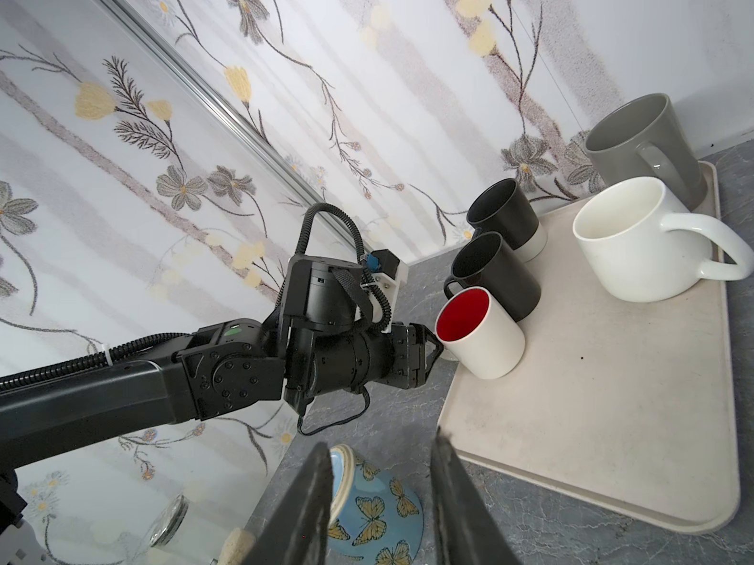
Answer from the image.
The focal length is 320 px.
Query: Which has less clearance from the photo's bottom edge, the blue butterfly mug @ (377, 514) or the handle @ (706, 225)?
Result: the blue butterfly mug
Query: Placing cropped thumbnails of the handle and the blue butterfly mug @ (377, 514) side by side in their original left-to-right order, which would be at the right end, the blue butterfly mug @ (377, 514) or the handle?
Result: the handle
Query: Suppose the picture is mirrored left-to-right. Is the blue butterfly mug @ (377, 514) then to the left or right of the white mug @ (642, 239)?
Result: right
